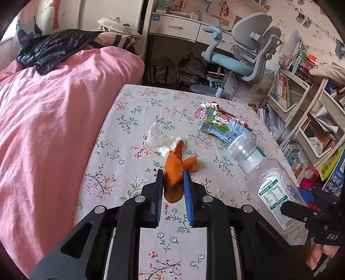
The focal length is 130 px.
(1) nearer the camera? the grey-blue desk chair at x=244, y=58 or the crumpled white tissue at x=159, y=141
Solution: The crumpled white tissue.
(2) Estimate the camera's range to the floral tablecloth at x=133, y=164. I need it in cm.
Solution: 20.6 cm.
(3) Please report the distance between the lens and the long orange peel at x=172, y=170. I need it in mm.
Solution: 127 mm.
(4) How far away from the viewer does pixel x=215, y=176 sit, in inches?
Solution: 8.8 in.
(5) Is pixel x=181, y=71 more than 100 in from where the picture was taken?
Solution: No.
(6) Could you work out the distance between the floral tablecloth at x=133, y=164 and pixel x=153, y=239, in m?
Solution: 0.121 m.
